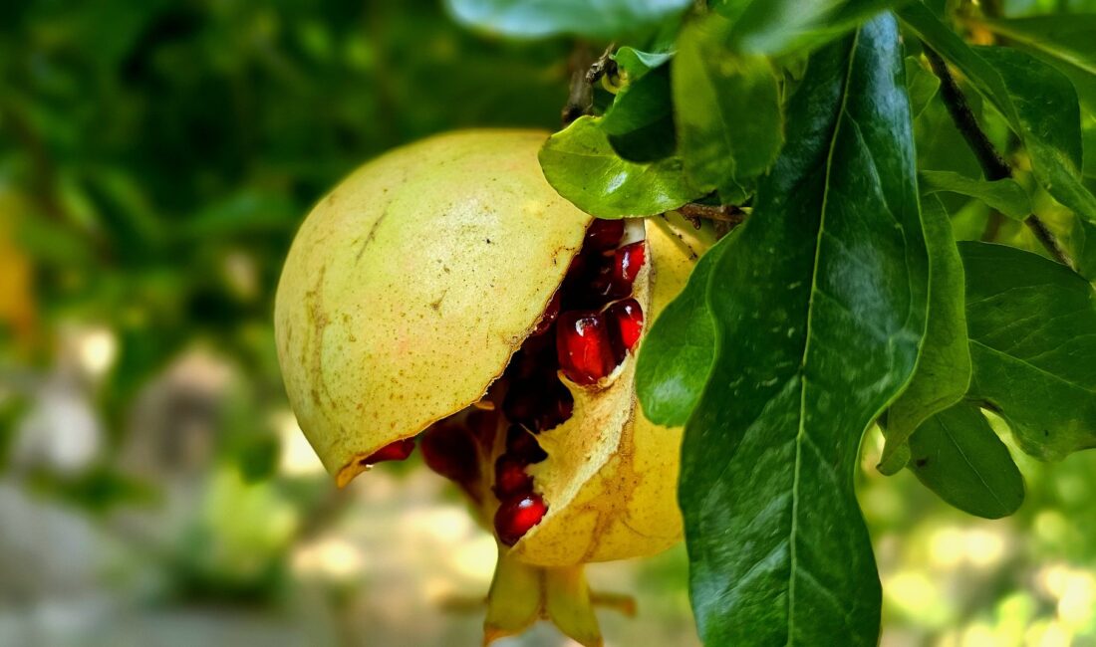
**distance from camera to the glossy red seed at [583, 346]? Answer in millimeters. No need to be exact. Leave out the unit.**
261

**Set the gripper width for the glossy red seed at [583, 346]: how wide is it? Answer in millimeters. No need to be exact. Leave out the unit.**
9

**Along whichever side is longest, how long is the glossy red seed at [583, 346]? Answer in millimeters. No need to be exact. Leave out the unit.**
12

